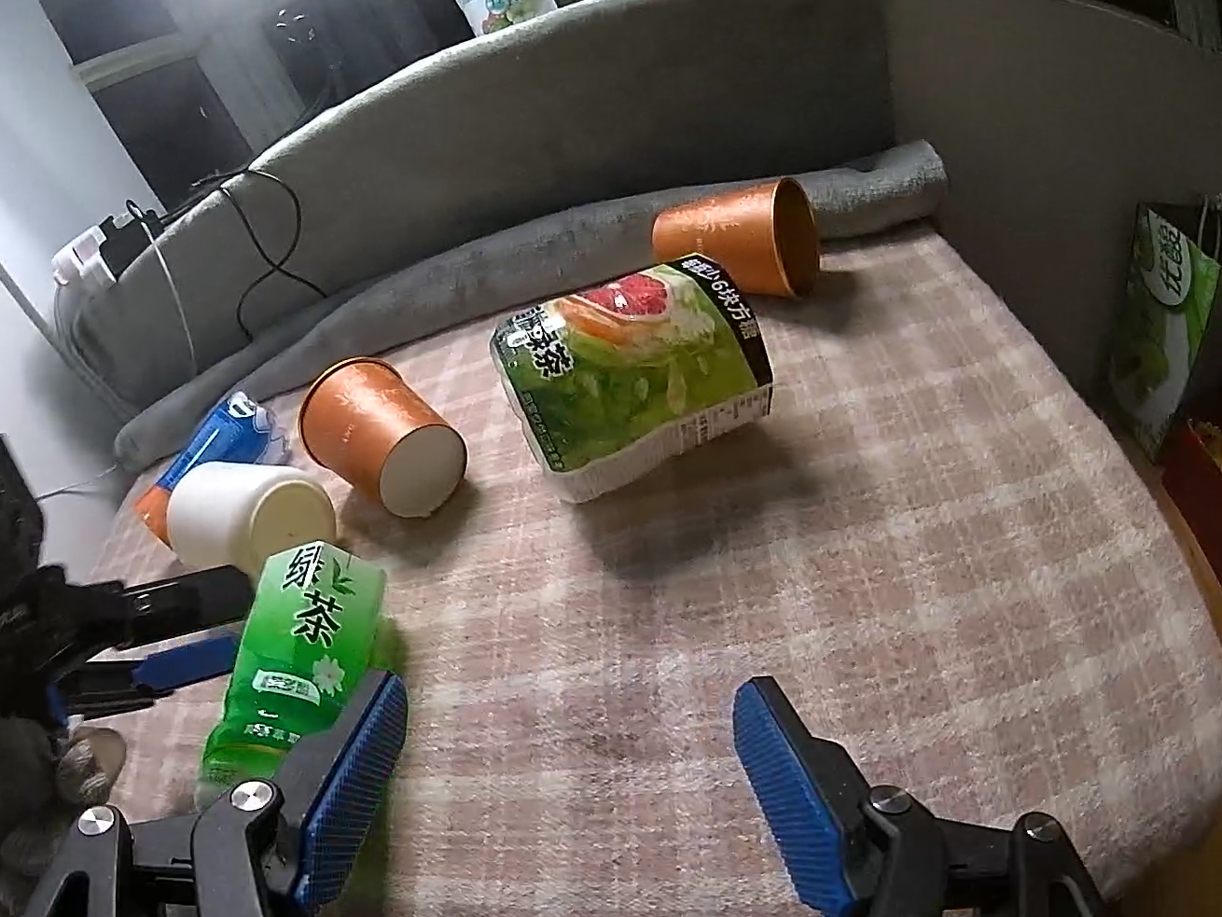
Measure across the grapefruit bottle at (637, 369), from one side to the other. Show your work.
Physical size: about 7.3 cm
Opposite edges: (600, 286), (675, 454)
Size in the image = sqrt((675 - 600)^2 + (454 - 286)^2) = 184 px
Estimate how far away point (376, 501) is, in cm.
27.1
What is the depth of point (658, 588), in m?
0.215
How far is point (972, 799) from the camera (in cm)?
12.7
